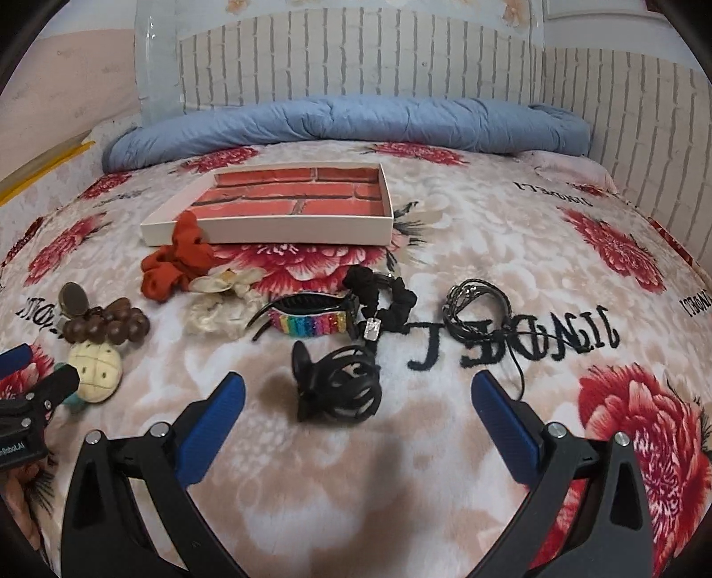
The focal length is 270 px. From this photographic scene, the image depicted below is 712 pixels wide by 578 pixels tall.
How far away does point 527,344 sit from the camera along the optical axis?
18.8cm

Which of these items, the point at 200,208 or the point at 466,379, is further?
the point at 200,208

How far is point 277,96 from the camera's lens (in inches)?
39.09

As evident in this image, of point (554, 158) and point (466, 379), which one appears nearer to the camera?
point (466, 379)

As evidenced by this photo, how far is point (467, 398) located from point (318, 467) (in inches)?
3.96

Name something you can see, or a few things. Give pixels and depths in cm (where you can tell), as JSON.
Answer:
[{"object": "shallow white box", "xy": [267, 231], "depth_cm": 28.4}, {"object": "black scrunchie", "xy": [383, 298]}, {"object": "rolled blue quilt", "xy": [347, 120], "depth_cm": 73.4}, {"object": "cream scrunchie", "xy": [223, 307]}, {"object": "black cord necklace", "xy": [481, 311]}, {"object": "cream plush hair clip", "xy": [96, 371]}]

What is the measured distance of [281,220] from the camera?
275 mm

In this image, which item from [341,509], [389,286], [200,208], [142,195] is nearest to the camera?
[341,509]

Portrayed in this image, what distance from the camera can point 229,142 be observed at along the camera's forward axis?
0.74m

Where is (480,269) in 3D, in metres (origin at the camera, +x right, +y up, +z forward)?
(0.131, 0.024, 0.269)

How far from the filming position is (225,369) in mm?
171

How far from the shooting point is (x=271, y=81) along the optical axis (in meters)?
0.94

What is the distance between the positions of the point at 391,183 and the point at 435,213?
141 millimetres

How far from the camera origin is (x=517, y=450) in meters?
0.07

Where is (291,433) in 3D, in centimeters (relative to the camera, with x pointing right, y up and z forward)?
(-3.7, -8.1, 13.8)

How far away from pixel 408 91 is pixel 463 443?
133.4 cm

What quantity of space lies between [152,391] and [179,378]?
2.6 cm

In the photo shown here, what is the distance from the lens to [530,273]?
0.862 ft
